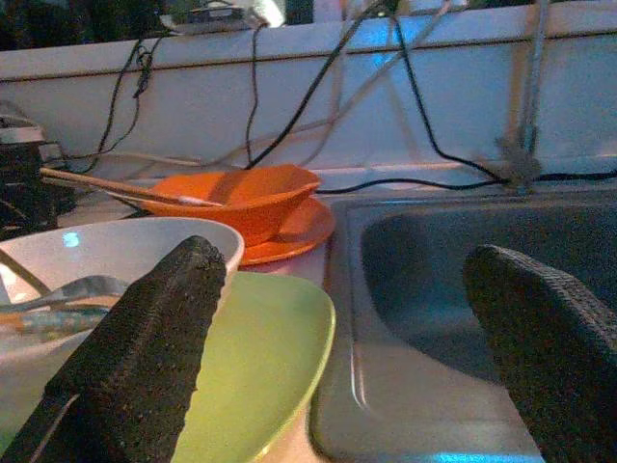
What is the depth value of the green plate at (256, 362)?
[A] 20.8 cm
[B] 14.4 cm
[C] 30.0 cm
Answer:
A
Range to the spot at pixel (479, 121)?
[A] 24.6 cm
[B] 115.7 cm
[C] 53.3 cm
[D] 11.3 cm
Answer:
C
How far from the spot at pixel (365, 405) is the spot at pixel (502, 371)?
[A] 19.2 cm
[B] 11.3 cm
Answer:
B
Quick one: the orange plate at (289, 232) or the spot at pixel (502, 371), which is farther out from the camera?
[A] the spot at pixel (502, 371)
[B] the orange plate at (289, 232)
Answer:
B
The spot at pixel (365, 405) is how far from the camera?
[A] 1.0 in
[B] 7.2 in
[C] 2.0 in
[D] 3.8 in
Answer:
B
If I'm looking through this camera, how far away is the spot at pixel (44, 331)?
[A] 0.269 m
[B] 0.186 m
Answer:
B
